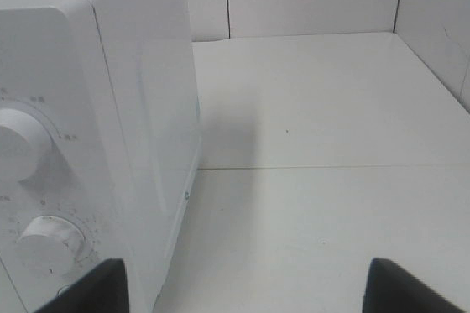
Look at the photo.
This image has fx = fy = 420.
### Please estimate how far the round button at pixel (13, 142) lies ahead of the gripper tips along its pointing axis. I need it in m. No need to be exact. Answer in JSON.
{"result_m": 0.11}

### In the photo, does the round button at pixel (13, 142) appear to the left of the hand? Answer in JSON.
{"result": true}

